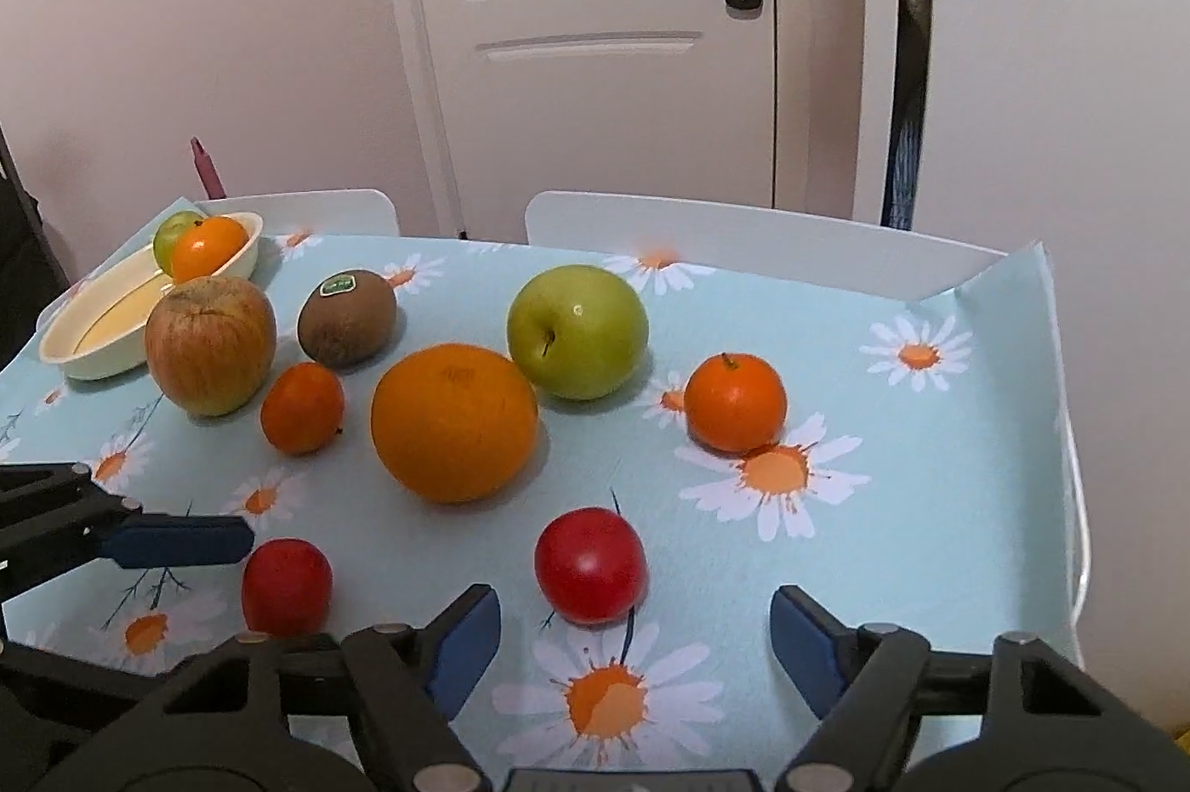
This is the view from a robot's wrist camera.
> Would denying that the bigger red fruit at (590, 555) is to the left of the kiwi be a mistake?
no
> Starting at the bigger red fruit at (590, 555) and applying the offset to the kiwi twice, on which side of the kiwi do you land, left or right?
left
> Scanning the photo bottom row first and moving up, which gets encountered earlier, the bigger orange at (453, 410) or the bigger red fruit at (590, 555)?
the bigger red fruit
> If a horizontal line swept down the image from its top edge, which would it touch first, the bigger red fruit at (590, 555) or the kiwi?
the kiwi
